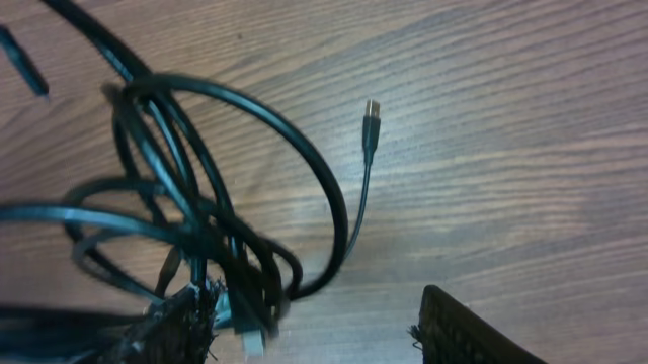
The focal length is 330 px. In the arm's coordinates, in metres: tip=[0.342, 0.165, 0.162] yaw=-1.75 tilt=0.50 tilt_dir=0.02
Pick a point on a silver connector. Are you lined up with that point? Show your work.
Silver connector: at (372, 111)
Where the gripper would land: (345, 237)
Error right in the picture ≈ 0.021 m
Error up in the picture ≈ 0.101 m
Picture right, in the arm's axes = (cos(yaw), sin(yaw)) = (cos(-1.75), sin(-1.75)) = (-0.178, -0.984)
Picture up, in the arm's axes = (-sin(yaw), cos(yaw)) = (0.984, -0.178)
Move = error right × picture right + error up × picture up = 0.021 × (-0.178, -0.984) + 0.101 × (0.984, -0.178) = (0.096, -0.039) m
Target = tip + move = (0.342, 0.165) + (0.096, -0.039) = (0.438, 0.126) m
Length of the move = √(0.096² + (-0.039)²) = 0.104 m
Lined up (within 0.02 m)? 0.104 ≥ 0.02, so no
